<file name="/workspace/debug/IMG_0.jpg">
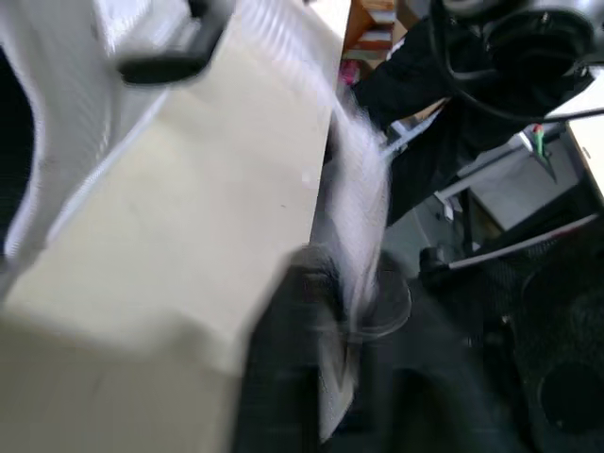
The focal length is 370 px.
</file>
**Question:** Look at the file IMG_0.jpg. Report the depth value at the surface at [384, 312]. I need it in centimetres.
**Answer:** 6.4 centimeters

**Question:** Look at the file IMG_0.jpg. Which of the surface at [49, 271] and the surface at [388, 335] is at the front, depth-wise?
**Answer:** The surface at [388, 335]

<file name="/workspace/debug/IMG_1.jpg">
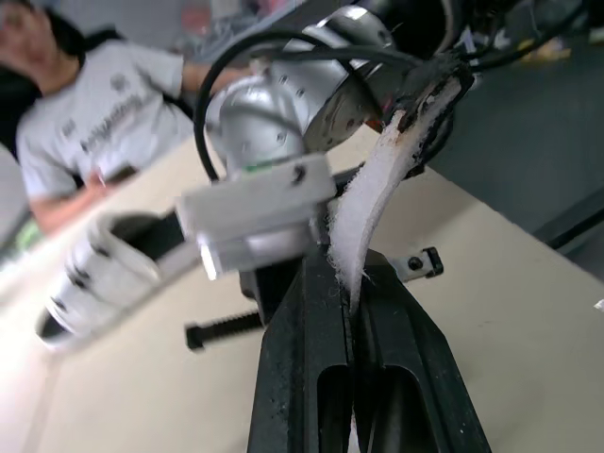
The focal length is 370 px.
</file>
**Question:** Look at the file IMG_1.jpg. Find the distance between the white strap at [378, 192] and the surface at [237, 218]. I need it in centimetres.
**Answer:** 6.3 centimeters

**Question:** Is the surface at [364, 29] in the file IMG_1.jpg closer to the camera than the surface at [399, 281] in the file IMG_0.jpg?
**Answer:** No

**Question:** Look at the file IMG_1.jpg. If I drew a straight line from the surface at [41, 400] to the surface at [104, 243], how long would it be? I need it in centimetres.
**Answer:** 15.0 centimeters

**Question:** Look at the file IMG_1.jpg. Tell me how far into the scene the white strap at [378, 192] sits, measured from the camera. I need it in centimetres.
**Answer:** 6.8 centimeters

